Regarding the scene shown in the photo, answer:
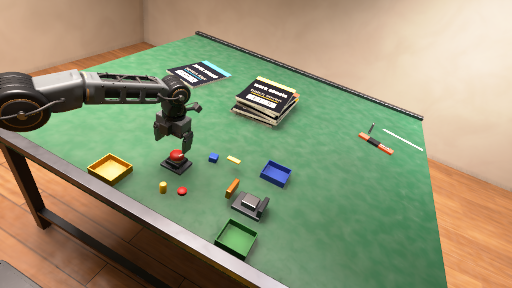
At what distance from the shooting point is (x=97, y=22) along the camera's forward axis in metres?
2.87

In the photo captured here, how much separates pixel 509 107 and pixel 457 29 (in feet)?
2.73

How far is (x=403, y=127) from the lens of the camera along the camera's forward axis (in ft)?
5.17

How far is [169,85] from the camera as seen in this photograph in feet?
2.39

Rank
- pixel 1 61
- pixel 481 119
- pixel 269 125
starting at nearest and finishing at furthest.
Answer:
pixel 269 125 < pixel 1 61 < pixel 481 119

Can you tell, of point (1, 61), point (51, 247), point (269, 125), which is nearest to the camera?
point (269, 125)

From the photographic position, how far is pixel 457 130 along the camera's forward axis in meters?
2.58

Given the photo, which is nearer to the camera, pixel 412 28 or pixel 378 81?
pixel 412 28

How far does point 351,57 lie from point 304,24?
56.8 cm

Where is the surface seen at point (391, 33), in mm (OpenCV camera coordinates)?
(1213, -989, 2408)

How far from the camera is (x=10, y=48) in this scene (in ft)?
7.41

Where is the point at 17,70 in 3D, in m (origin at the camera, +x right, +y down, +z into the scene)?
(-2.105, -0.649, 2.373)

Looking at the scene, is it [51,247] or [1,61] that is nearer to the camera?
[51,247]

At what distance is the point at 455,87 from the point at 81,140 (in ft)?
9.38

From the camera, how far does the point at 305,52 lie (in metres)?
2.80

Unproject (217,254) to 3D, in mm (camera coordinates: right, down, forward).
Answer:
(-101, 289, 703)

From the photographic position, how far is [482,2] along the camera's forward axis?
2067 mm

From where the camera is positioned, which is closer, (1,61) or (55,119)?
(55,119)

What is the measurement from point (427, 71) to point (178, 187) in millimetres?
2520

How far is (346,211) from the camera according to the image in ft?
3.14

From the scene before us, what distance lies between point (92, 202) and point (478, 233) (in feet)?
9.09

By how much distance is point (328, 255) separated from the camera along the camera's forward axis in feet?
2.63

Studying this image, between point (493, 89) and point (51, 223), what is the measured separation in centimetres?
336.8
